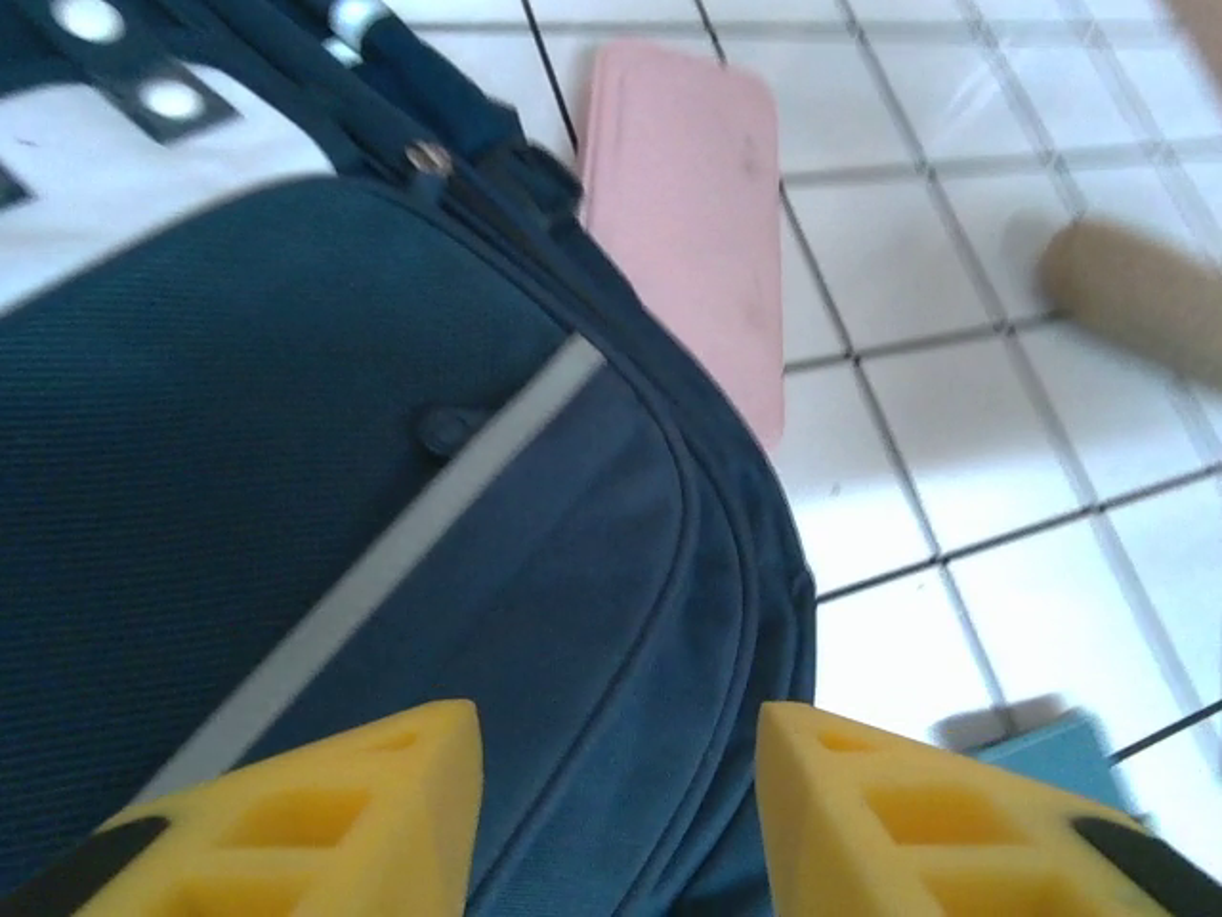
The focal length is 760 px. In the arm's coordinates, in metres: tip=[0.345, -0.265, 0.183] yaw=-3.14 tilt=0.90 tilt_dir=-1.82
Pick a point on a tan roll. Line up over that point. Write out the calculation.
Tan roll: pixel (1137, 297)
Going straight down, the gripper lands at: (508, 755)
Gap right in the image ≈ 0.331 m
Gap up in the image ≈ 0.228 m
Image right, in the arm's axes = (cos(yaw), sin(yaw)) = (cos(-3.14), sin(-3.14)) = (-1.000, -0.002)
Image up, in the arm's axes = (-sin(yaw), cos(yaw)) = (0.002, -1.000)
Move = gap right × image right + gap up × image up = 0.331 × (-1.000, -0.002) + 0.228 × (0.002, -1.000) = (-0.331, -0.229) m
New position = tip + move = (0.345, -0.265) + (-0.331, -0.229) = (0.014, -0.494) m
Length of the move = √((-0.331)² + (-0.229)²) = 0.402 m
Already lined up (within 0.02 m)? 0.402 ≥ 0.02, so no
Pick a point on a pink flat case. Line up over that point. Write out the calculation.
Pink flat case: pixel (692, 220)
Going straight down, the gripper lands at: (508, 755)
Gap right in the image ≈ 0.077 m
Gap up in the image ≈ 0.211 m
Image right, in the arm's axes = (cos(yaw), sin(yaw)) = (cos(-3.14), sin(-3.14)) = (-1.000, -0.002)
Image up, in the arm's axes = (-sin(yaw), cos(yaw)) = (0.002, -1.000)
Move = gap right × image right + gap up × image up = 0.077 × (-1.000, -0.002) + 0.211 × (0.002, -1.000) = (-0.077, -0.211) m
New position = tip + move = (0.345, -0.265) + (-0.077, -0.211) = (0.268, -0.476) m
Length of the move = √((-0.077)² + (-0.211)²) = 0.225 m
Already lined up (within 0.02 m)? 0.225 ≥ 0.02, so no
